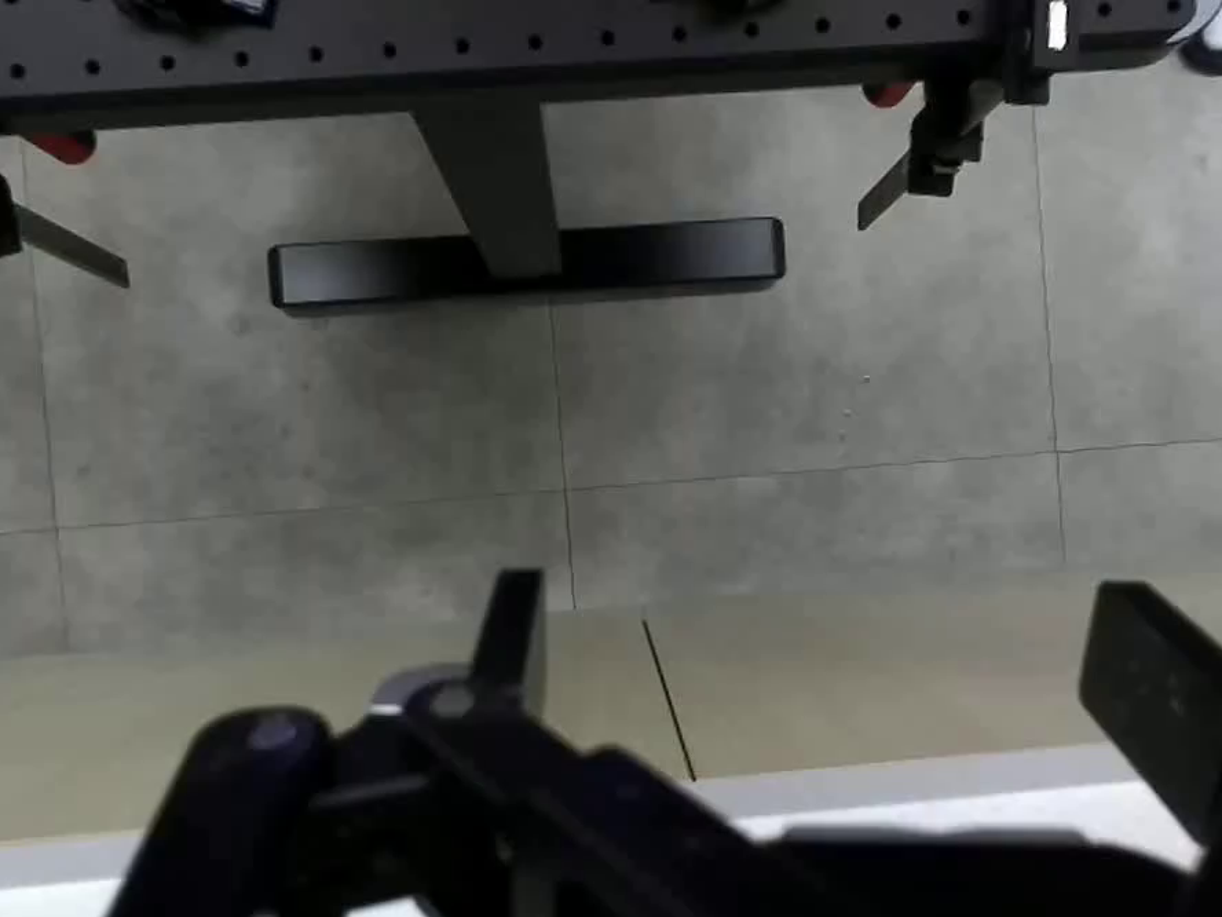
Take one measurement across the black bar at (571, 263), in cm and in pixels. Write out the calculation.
Real size ≈ 60.1 cm
Edge pixels: (270, 281), (783, 252)
Size in the image = √((783 − 270)² + (281 − 252)²) = 514 px
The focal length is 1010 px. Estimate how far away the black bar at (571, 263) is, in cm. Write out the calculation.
Distance from the camera = focal length × real size / size in the image = 1010 × 60.1 / 514 = 118.1 cm
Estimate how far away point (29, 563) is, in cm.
120.8
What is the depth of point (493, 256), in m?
1.041
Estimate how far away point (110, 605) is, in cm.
121.1
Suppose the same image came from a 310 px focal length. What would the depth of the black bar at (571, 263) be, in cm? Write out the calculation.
Distance from the camera = focal length × real size / size in the image = 310 × 60.1 / 514 = 36.2 cm
